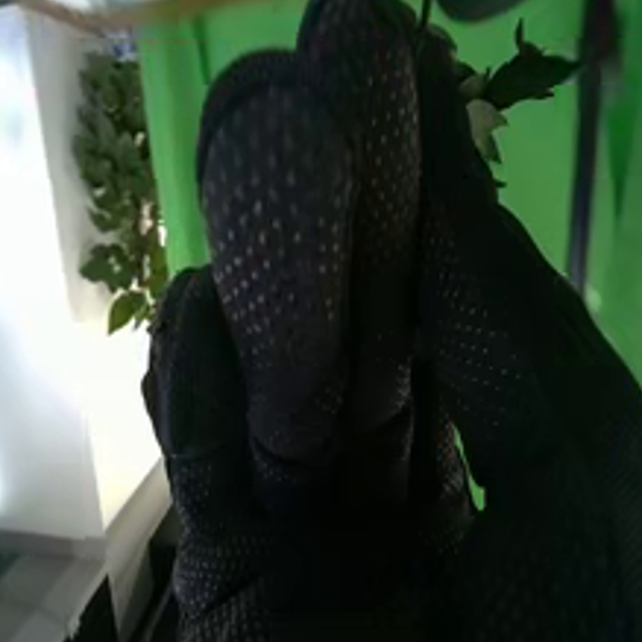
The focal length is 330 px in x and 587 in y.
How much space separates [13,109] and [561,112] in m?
3.299

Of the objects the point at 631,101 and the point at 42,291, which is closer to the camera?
the point at 631,101

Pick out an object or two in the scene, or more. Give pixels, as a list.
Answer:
- leafy sprig (529, 77)

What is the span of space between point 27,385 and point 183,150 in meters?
2.434

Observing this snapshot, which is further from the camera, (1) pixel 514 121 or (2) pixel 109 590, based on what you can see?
(2) pixel 109 590

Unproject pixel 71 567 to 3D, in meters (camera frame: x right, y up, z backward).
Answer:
(-2.169, -1.207, -2.877)

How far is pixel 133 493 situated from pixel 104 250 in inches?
52.24

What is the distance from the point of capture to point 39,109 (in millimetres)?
2366

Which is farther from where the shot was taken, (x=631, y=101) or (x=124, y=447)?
(x=124, y=447)

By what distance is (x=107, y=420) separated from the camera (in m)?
2.882

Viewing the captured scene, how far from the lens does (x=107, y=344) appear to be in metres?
2.862

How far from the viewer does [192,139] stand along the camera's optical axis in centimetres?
125.8

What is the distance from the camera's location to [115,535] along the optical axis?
9.809 ft

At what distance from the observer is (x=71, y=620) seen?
2.587 m

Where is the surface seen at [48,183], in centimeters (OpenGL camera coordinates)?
(-202.9, 57.7, -245.0)

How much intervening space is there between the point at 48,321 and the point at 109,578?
1363 millimetres

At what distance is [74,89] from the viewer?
2.586 m

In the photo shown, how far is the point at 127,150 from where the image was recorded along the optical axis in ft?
8.581
